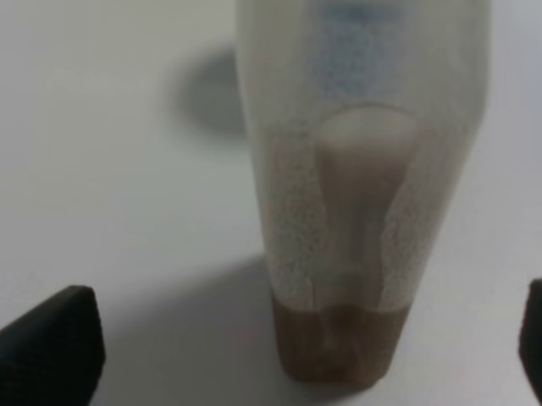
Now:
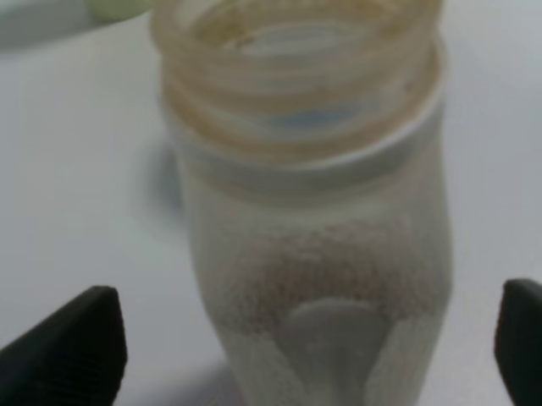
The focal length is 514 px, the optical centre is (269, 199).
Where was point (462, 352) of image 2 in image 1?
[465, 277]
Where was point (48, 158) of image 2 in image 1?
[82, 72]
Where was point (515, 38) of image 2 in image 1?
out of view
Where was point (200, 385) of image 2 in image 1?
[214, 281]
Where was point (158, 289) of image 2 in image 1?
[181, 197]
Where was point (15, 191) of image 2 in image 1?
[49, 98]
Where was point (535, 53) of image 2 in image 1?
out of view
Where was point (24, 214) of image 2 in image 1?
[56, 119]
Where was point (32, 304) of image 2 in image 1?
[60, 198]
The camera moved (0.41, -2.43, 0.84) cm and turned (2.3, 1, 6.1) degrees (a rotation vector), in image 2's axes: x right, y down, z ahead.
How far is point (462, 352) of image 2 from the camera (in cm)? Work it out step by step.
In image 1: (465, 277)
Lens distortion: small
With the camera's turn undone = (465, 277) rotated by (-2.3, -1, -6.1) degrees = (464, 277)
Parallax in y = 277 - 352 = -75 px
Pixels from centre = 277 - 199 = 78 px
Depth = (focal length * move down - pixels from centre * move ahead) / parallax = (514 * (-2.43) - 78 * 0.84) / (-75) = (-1249.02 - 65.52) / (-75) = -1314.54 / (-75) = 17.5 cm
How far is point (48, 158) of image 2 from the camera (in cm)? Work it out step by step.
In image 1: (82, 72)
Lens distortion: small
With the camera's turn undone = (82, 72) rotated by (-2.3, -1, -6.1) degrees = (62, 114)
Parallax in y = 114 - 158 = -44 px
Pixels from centre = 114 - 199 = -85 px
Depth = (focal length * move down - pixels from centre * move ahead) / parallax = (514 * (-2.43) - (-85) * 0.84) / (-44) = (-1249.02 - (-71.4)) / (-44) = -1177.62 / (-44) = 26.8 cm
